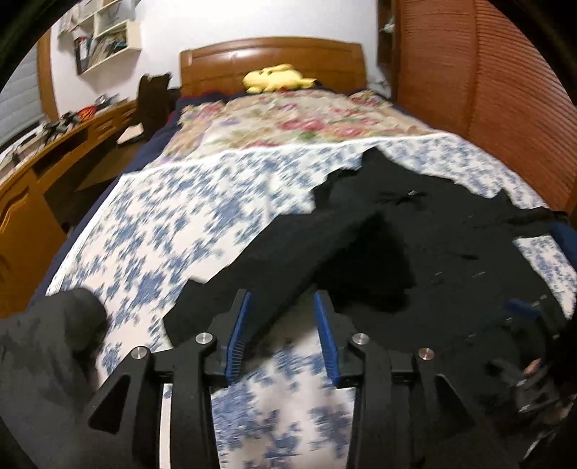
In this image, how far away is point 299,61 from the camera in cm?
126.3

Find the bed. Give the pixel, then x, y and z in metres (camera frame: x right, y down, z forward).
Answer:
(162, 224), at (-0.223, -0.036, 0.372)

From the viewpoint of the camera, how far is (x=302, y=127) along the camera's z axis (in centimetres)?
76.7

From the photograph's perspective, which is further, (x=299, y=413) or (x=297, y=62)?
(x=297, y=62)

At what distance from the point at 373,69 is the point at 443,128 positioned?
1.003 m

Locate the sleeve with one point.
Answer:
[289,260]

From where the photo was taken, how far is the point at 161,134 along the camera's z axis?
84.8cm

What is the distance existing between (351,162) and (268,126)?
0.433 meters

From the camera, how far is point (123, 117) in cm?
112.4

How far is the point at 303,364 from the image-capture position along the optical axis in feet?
0.649

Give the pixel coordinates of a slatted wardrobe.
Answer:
(487, 90)

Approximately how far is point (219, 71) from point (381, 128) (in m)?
1.265

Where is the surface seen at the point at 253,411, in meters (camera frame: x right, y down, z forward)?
(-0.028, 0.157, 0.165)

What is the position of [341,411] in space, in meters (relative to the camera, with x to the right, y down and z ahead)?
(0.053, 0.154, 0.158)

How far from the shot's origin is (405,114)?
1.034 m

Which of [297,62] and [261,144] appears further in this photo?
[297,62]

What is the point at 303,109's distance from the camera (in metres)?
1.037

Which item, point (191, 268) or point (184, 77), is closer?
point (191, 268)

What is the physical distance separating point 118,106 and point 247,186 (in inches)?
61.25

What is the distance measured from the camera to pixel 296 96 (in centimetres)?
117.9
